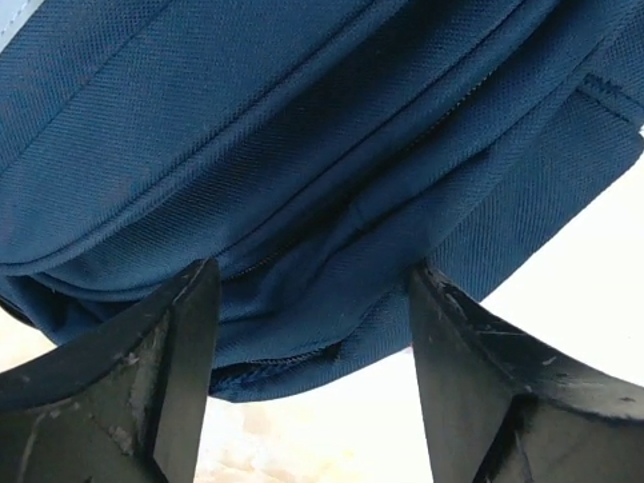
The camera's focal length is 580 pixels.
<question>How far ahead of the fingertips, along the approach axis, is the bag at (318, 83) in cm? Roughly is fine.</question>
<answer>2 centimeters</answer>
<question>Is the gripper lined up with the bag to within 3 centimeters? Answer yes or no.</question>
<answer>no</answer>
